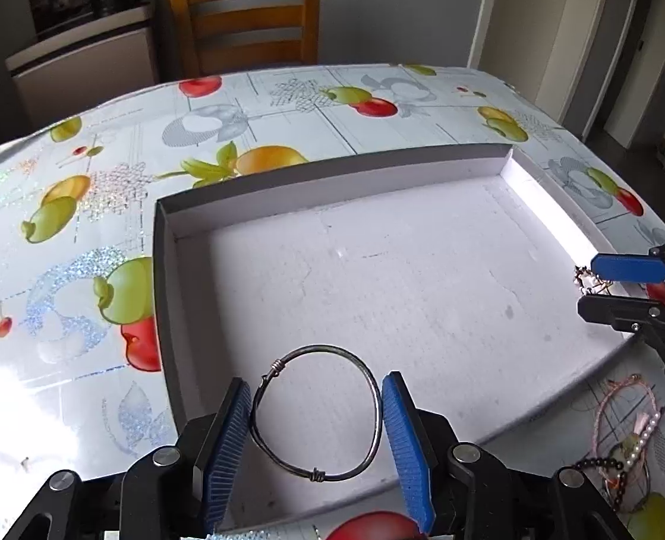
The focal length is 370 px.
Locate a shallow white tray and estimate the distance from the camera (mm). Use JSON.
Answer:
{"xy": [318, 179], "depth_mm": 248}

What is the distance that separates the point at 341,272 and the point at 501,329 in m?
0.108

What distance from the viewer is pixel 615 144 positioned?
2322 mm

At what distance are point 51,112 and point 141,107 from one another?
644 millimetres

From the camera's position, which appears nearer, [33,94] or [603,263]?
[603,263]

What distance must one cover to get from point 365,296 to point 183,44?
977 mm

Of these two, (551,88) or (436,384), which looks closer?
(436,384)

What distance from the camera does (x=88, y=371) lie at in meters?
0.173

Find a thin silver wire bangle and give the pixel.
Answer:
(329, 352)

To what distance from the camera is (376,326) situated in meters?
0.205

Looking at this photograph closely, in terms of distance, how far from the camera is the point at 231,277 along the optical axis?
0.218m

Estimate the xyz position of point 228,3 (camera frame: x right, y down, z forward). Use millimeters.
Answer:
(-289, -784, 825)

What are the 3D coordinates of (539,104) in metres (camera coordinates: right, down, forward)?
(1.379, -1.122, 1.972)

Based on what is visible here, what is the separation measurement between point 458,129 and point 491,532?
1.303ft

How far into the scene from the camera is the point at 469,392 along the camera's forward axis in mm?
182

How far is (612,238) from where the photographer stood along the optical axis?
0.284 metres

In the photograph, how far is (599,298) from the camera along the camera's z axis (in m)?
0.168

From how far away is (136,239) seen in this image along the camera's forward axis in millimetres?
239

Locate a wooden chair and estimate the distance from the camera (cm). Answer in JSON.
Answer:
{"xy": [253, 9], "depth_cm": 82.5}

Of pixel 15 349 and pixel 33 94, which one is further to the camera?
pixel 33 94
